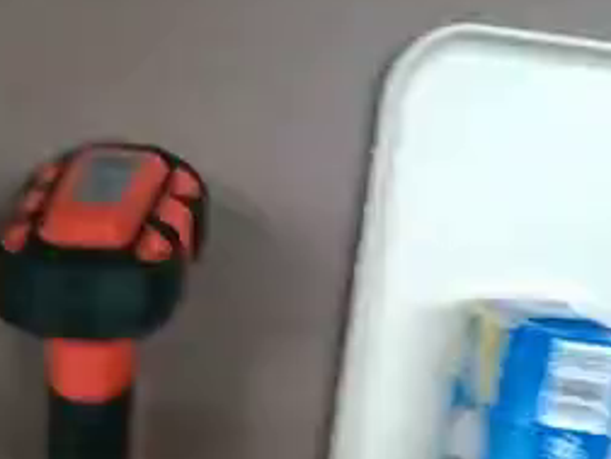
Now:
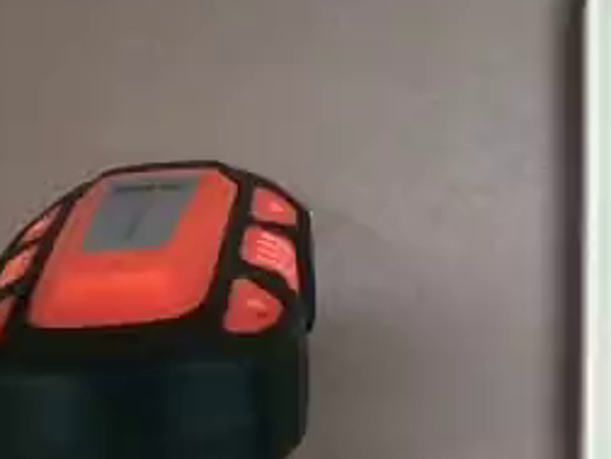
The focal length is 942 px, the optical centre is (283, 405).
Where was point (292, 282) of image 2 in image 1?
[182, 236]
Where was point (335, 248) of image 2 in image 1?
[223, 212]
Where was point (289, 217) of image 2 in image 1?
[195, 192]
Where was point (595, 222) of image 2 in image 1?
[375, 221]
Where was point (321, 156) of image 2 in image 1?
[222, 155]
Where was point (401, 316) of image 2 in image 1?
[256, 259]
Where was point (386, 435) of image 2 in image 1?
[237, 328]
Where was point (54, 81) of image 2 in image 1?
[68, 83]
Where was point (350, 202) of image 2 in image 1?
[235, 186]
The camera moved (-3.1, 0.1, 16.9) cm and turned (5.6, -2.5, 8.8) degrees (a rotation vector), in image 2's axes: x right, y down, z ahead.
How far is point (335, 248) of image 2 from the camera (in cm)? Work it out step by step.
Same point in image 1: (223, 212)
Lens distortion: small
With the camera's turn undone = (223, 212) rotated by (-5.6, 2.5, -8.8) degrees = (243, 314)
Shift in x = 243 - 335 = -92 px
Pixels from centre = 243 - 283 = -40 px
Depth = (focal length * move right - pixels from centre * move ahead) / shift = (942 * (-3.1) - (-40) * 16.9) / (-92) = (-2920.2 - (-676)) / (-92) = -2244.2 / (-92) = 24.4 cm
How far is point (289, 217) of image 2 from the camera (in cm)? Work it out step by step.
Same point in image 1: (195, 192)
Lens distortion: small
With the camera's turn undone = (195, 192) rotated by (-5.6, 2.5, -8.8) degrees = (213, 300)
Shift in y = 300 - 217 = 83 px
Pixels from centre = 300 - 405 = -105 px
Depth = (focal length * move down - pixels from centre * move ahead) / shift = (942 * 0.1 - (-105) * 16.9) / 83 = (94.2 - (-1774.5)) / 83 = 1868.7 / 83 = 22.5 cm
